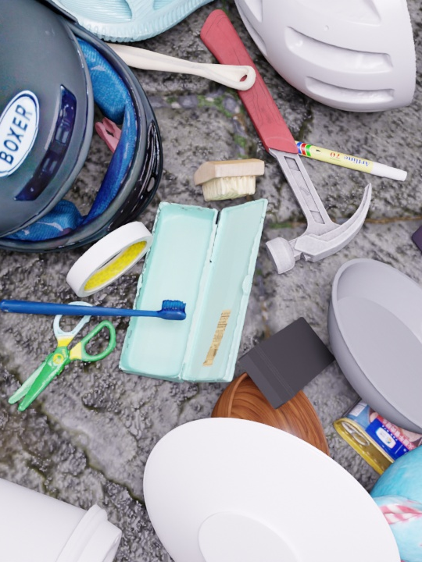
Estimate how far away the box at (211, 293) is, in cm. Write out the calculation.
Opposite edges: (209, 208), (173, 381)
True size parallel to the image plane ≈ 17.5 cm
Size in pixels = sqrt((209 - 173)^2 + (381 - 208)^2) = 177 px
Focal length ≈ 720 px
Distance = focal length * true size / size in pixels = 720 * 17.5 / 177 = 71.2 cm
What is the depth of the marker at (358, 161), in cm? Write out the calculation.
Opposite edges: (297, 147), (406, 177)
True size parallel to the image plane ≈ 12.8 cm
Size in pixels = sqrt((406 - 297)^2 + (177 - 147)^2) = 113 px
Distance = focal length * true size / size in pixels = 720 * 12.8 / 113 = 81.6 cm
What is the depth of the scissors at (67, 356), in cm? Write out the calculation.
Opposite edges: (8, 400), (114, 329)
True size parallel to the image plane ≈ 12.6 cm
Size in pixels = sqrt((114 - 8)^2 + (400 - 329)^2) = 128 px
Distance = focal length * true size / size in pixels = 720 * 12.6 / 128 = 70.9 cm
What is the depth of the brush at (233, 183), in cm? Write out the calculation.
Opposite edges: (193, 177), (264, 173)
True size parallel to the image plane ≈ 7.3 cm
Size in pixels = sqrt((264 - 193)^2 + (177 - 173)^2) = 71 px
Distance = focal length * true size / size in pixels = 720 * 7.3 / 71 = 74.0 cm
